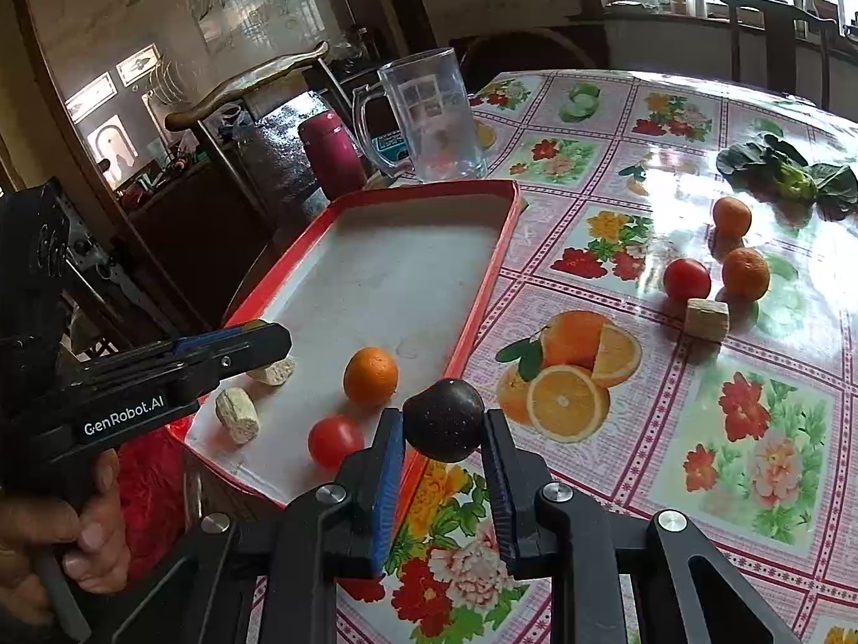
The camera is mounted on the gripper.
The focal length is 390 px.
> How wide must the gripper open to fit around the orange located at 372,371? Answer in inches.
Approximately 1.3 inches.
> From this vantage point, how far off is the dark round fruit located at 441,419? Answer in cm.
Approximately 11.7 centimetres.
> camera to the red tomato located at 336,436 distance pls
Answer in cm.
Approximately 19.3 centimetres.
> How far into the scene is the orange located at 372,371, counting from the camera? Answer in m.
Approximately 0.215 metres.
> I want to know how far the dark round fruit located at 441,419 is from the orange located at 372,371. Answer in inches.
Approximately 4.1 inches.
